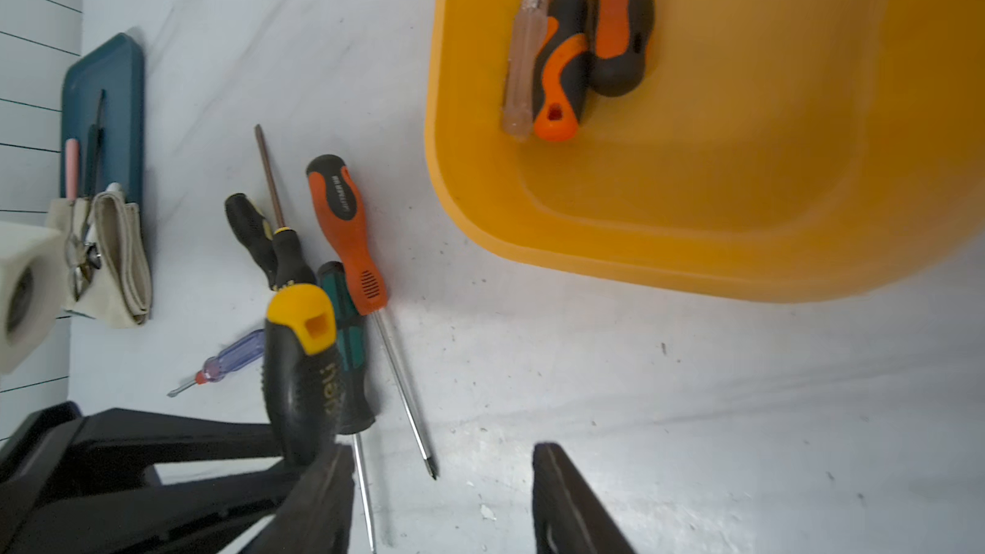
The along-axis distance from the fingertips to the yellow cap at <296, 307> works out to 4.6 centimeters.
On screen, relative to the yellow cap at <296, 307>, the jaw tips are lower.
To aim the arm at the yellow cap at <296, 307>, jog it 4.8 centimeters to the left and 0.8 centimeters up.
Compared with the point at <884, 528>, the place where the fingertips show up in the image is higher.
